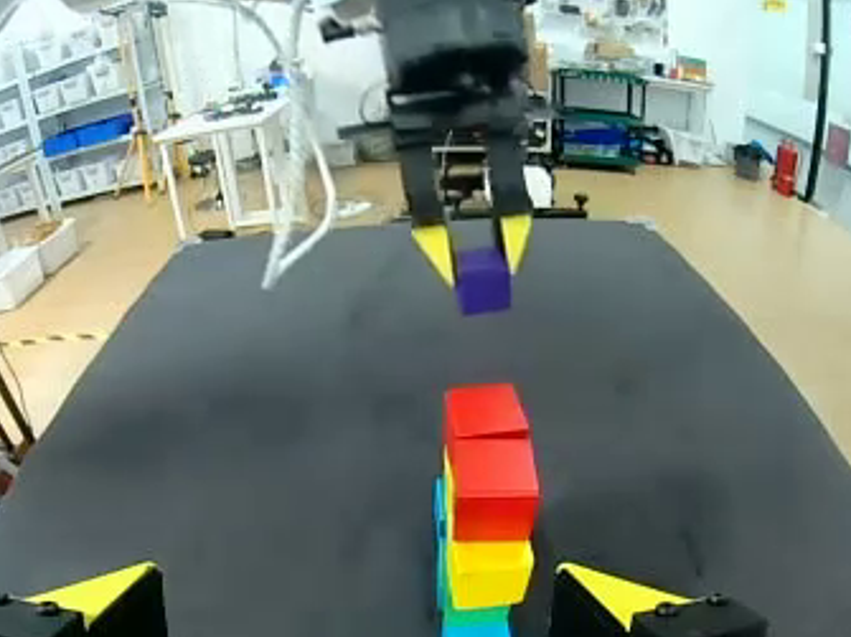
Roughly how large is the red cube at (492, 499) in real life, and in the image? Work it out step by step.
True span ≈ 3.9 cm
Edge pixels: (492, 440), (492, 541)
Apparent span = 541 − 440 = 101 px
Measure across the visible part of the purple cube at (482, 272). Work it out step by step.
True span ≈ 4.0 cm
Edge pixels: (482, 247), (482, 313)
Apparent span = 313 − 247 = 66 px
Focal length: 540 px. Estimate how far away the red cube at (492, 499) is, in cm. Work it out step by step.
Distance from the camera = focal length × true span ÷ apparent span = 540 × 3.9 ÷ 101 = 20.9 cm
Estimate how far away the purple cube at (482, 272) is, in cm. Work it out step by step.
Distance from the camera = focal length × true span ÷ apparent span = 540 × 4.0 ÷ 66 = 32.7 cm
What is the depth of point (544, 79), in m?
3.339
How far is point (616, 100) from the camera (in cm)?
357.1
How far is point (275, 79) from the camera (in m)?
2.986
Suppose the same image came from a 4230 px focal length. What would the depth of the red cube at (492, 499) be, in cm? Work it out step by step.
Distance from the camera = focal length × true span ÷ apparent span = 4230 × 3.9 ÷ 101 = 163.3 cm
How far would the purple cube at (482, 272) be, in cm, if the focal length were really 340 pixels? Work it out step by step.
Distance from the camera = focal length × true span ÷ apparent span = 340 × 4.0 ÷ 66 = 20.6 cm
